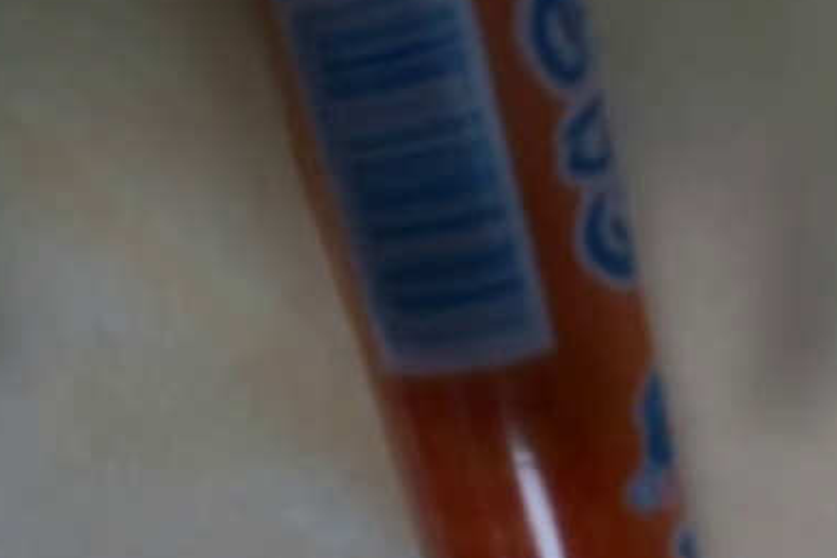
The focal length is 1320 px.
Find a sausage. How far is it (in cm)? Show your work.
Location: (498, 409)
Edges: (374, 390), (644, 322)
Size in pixels = √((644 − 374)² + (390 − 322)²) = 278 px
True size ≈ 2.7 cm
Depth = focal length × true size ÷ size in pixels = 1320 × 2.7 ÷ 278 = 12.8 cm
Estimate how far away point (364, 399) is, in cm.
14.9
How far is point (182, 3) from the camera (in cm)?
13.4
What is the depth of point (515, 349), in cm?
11.8
